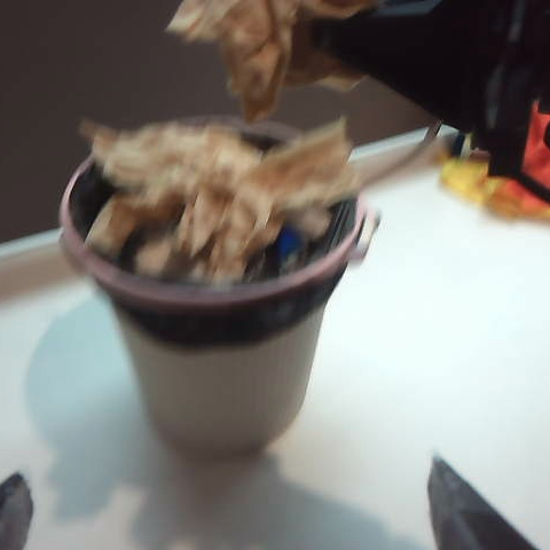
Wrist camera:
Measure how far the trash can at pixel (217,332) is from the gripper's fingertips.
27.3 cm

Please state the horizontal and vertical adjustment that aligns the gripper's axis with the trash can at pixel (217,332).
3.6 cm to the left; 13.3 cm down

